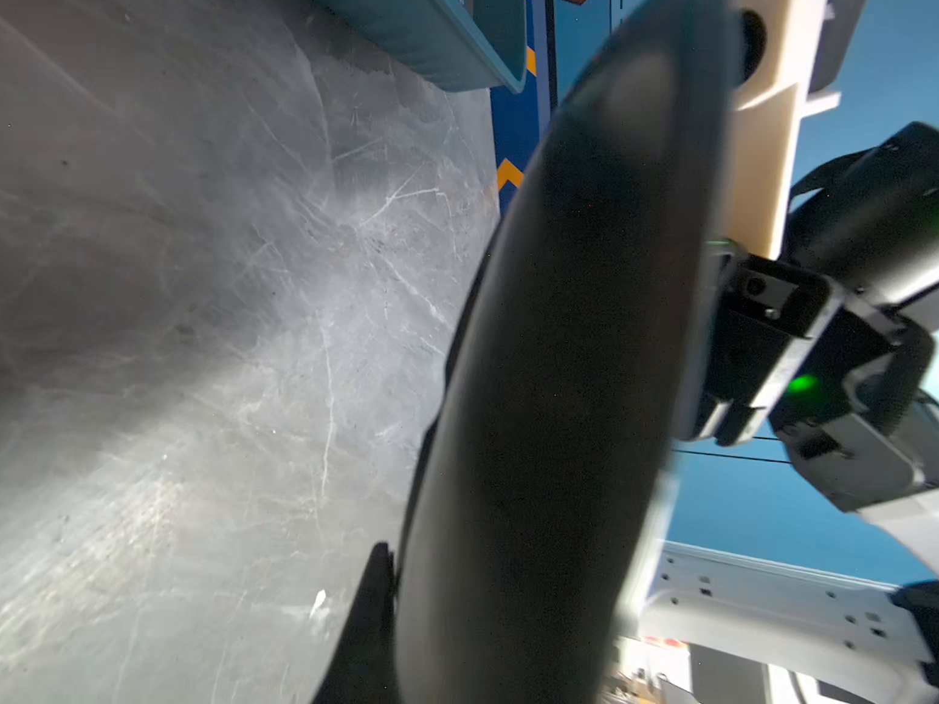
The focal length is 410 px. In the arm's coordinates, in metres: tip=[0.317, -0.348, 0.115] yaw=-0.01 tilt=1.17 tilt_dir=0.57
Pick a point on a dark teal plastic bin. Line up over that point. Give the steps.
Dark teal plastic bin: at (469, 52)
Spot straight below the gripper: (145, 503)
Gap right in the picture ≈ 0.142 m
Gap up in the picture ≈ 0.220 m
Picture right, in the arm's axes = (cos(yaw), sin(yaw)) = (cos(-0.01), sin(-0.01)) = (1.000, -0.010)
Picture up, in the arm's axes = (-sin(yaw), cos(yaw)) = (0.010, 1.000)
Move = gap right * picture right + gap up * picture up = 0.142 * (1.000, -0.010) + 0.220 * (0.010, 1.000) = (0.144, 0.219) m
Goal = tip + move = (0.317, -0.348) + (0.144, 0.219) = (0.461, -0.129) m
Length of the move = sqrt(0.144^2 + 0.219^2) = 0.262 m
Lined up before moving (within 0.02 m)? 0.262 >= 0.02, so no
